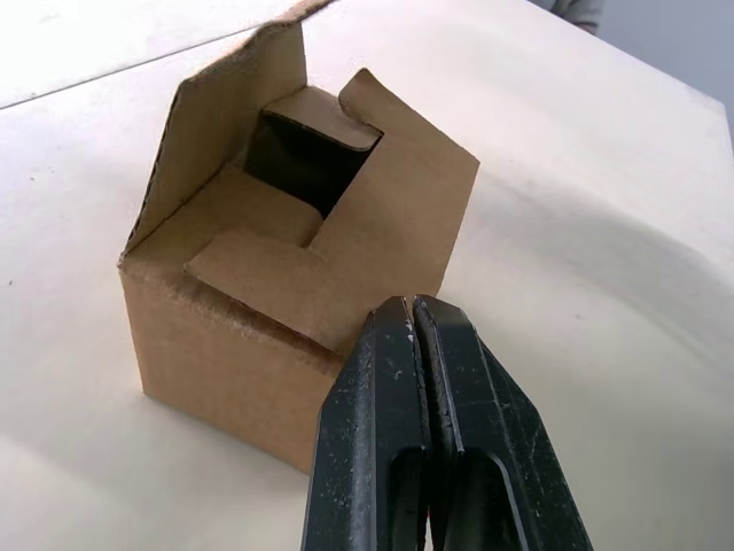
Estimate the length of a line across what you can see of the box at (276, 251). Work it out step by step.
Physical size ≈ 11.7 cm
Edge pixels: (196, 416), (366, 70)
Size in the image = √((366 - 196)² + (416 - 70)²) = 386 px
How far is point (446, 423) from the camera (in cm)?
6.0
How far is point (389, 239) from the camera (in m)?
0.112
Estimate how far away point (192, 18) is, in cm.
28.7
